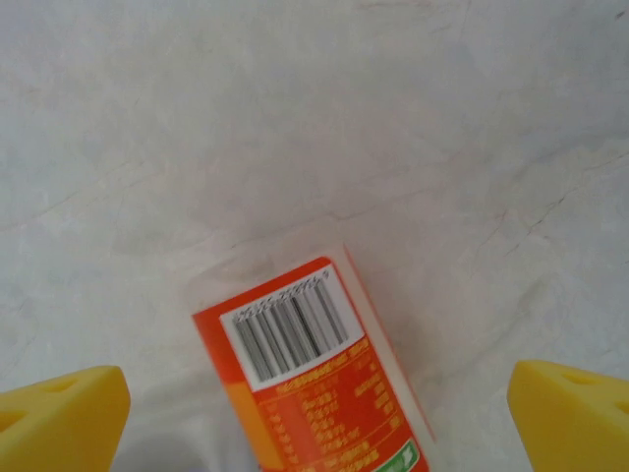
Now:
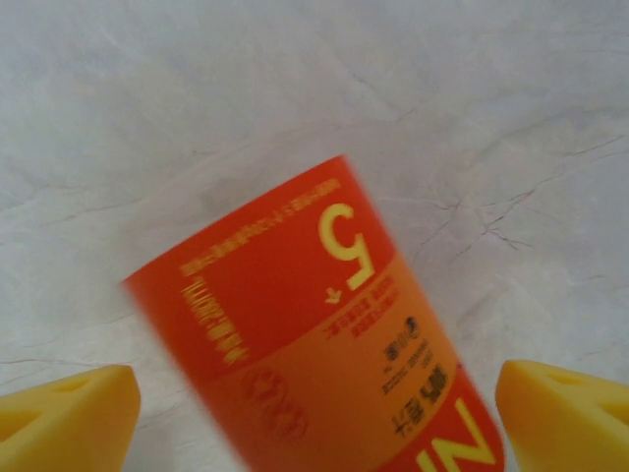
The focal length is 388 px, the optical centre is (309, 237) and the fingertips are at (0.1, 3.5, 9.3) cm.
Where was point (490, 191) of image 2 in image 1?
[529, 202]
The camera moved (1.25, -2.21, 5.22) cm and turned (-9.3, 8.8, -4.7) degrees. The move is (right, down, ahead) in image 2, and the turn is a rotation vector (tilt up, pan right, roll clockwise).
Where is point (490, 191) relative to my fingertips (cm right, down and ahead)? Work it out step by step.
Match in image 1: (529, 202)
Lens distortion: small
With the camera's turn undone = (529, 202) rotated by (9.3, -8.8, 4.7) degrees = (465, 157)
Disparity in y = 157 - 191 = -34 px
Pixels from centre = 157 - 237 = -80 px
Depth = (focal length * move down - pixels from centre * move ahead) / disparity = (388 * (-2.21) - (-80) * 5.22) / (-34) = (-857.48 - (-417.6)) / (-34) = -439.88 / (-34) = 12.9 cm
Right of the camera = (x - centre x) * depth / focal length = (490 - 309) * 12.9 / 388 = 6.0 cm
Down from the camera = (y - centre y) * depth / focal length = (191 - 237) * 12.9 / 388 = -1.5 cm
From the fingertips = (right, down, depth) - fingertips = (6.0, -1.5, 12.9) - (0.1, 3.5, 9.3) = (5.9, -5.0, 3.6) cm
Would closing now pinch that exact spot? no
